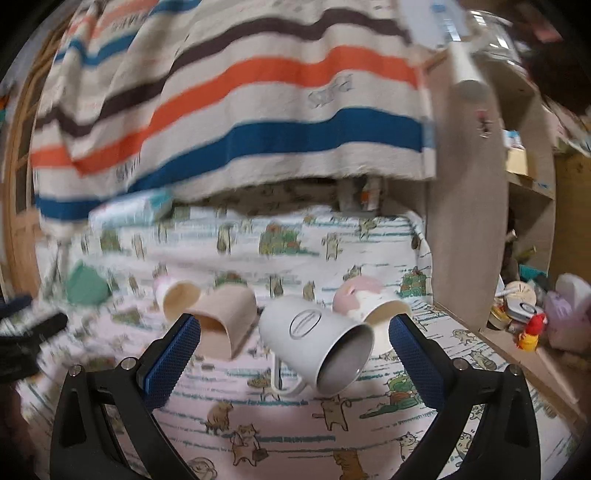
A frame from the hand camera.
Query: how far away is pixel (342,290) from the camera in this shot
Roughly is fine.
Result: Approx. 30 cm.
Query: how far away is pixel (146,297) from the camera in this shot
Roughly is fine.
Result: Approx. 40 cm.
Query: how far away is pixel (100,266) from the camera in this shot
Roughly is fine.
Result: Approx. 39 cm.
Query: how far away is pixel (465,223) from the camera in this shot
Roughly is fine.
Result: Approx. 30 cm.
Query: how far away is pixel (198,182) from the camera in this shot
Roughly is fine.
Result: Approx. 43 cm.
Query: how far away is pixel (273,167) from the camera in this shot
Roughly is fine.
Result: Approx. 37 cm.
